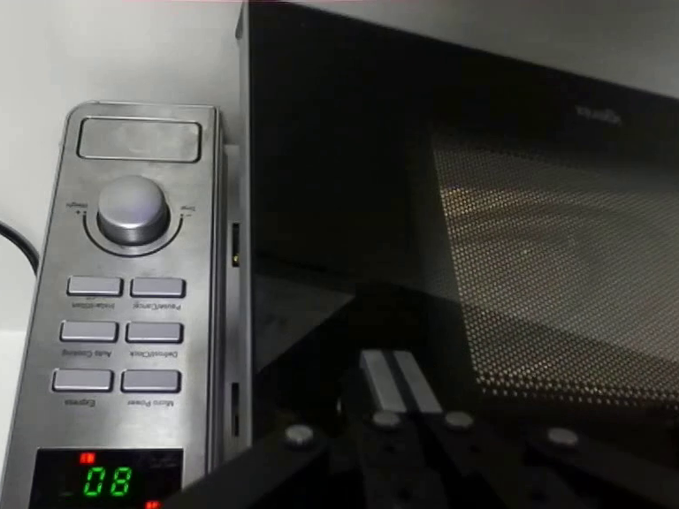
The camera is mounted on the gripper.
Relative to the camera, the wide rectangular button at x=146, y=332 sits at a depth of 25 cm.
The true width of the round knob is 3 cm.
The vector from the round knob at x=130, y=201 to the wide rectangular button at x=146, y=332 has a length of 6 cm.
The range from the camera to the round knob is 27 cm.
